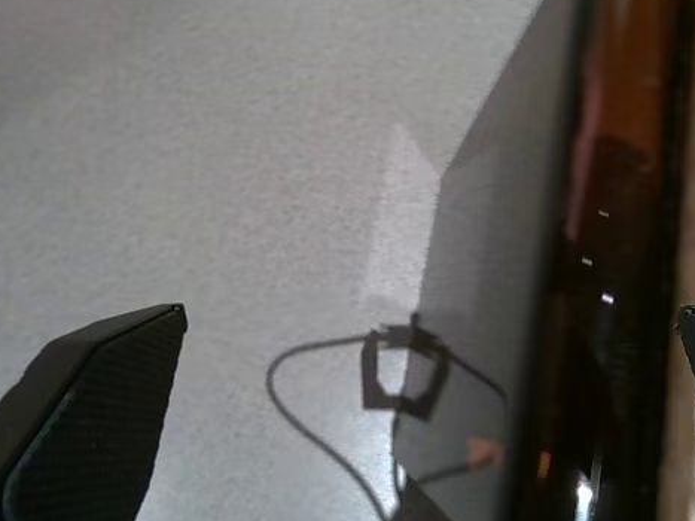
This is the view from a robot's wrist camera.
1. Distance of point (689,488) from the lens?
0.146m
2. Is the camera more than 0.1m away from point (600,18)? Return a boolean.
true
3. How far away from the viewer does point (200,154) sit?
0.627m
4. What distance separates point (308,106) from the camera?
0.620m
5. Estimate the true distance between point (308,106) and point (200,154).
0.127m
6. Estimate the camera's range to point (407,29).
0.623m
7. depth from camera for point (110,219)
0.625m
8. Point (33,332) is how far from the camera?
0.607m
